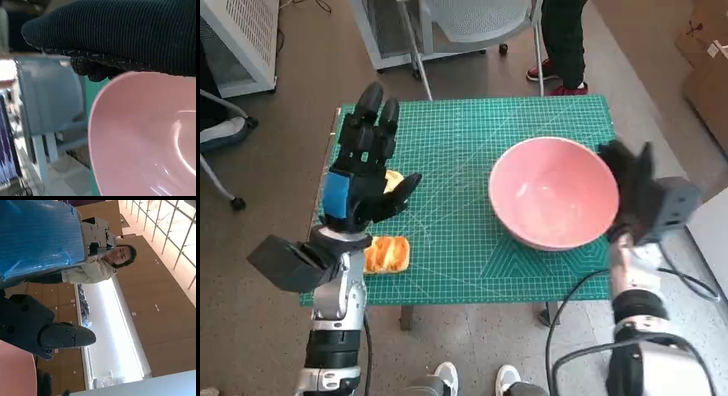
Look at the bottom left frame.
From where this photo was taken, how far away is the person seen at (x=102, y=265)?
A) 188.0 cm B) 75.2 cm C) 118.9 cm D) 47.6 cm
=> C
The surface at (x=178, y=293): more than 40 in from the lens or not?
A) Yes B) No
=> A
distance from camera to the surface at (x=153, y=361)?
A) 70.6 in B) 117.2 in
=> A
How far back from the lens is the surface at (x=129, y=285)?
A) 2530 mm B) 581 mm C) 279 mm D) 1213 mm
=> A
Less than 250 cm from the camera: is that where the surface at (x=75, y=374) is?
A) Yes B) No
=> A
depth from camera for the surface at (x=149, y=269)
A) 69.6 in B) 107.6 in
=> B
